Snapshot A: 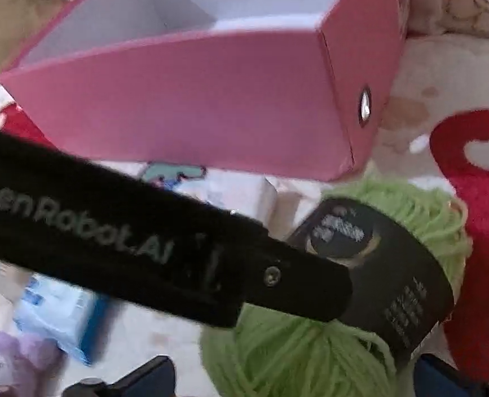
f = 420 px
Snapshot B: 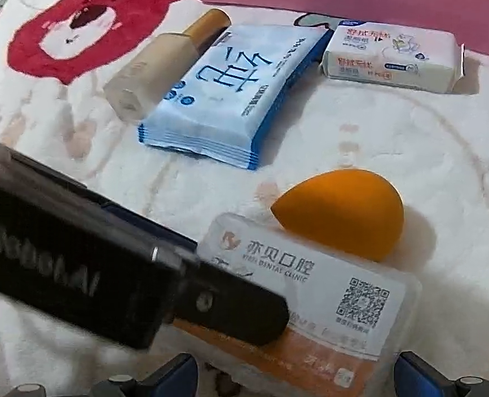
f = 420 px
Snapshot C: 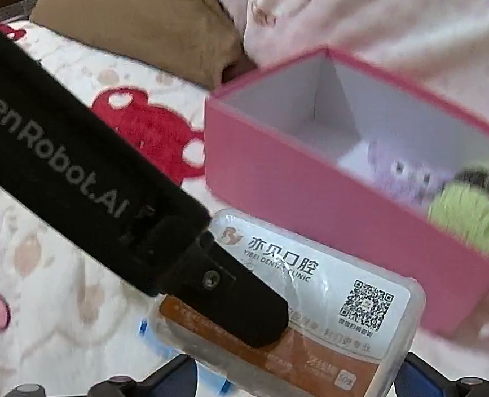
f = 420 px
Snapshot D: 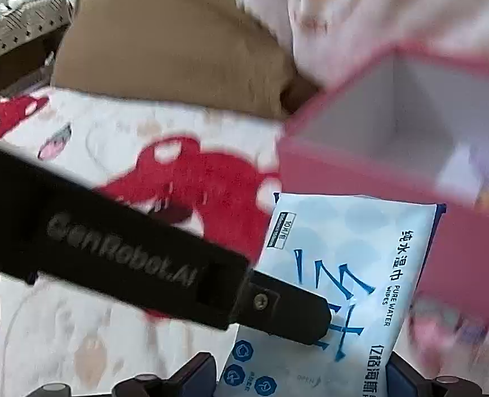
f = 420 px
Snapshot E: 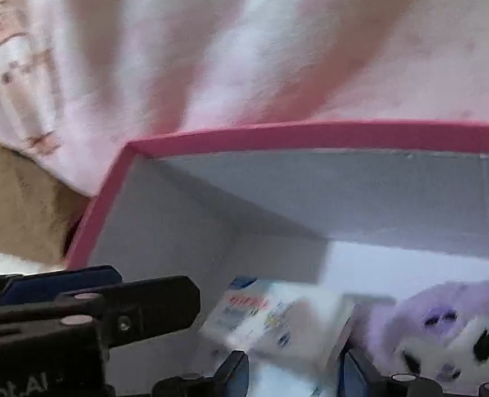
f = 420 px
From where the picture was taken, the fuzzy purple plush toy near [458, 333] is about 14.1 centimeters away.
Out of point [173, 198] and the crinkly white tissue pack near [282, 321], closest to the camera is the crinkly white tissue pack near [282, 321].
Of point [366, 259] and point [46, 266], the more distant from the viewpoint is point [46, 266].
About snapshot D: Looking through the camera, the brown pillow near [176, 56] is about 57.3 centimeters away.
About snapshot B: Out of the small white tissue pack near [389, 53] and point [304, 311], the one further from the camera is the small white tissue pack near [389, 53].
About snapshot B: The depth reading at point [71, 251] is 6.7 centimeters.
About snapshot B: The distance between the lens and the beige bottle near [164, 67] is 26.5 centimeters.
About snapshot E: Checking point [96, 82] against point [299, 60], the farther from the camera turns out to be point [96, 82].
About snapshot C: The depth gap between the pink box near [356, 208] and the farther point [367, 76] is 15.5 centimeters.
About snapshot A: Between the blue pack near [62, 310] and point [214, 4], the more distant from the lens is point [214, 4].
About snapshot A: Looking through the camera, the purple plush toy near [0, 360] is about 21.5 centimeters away.
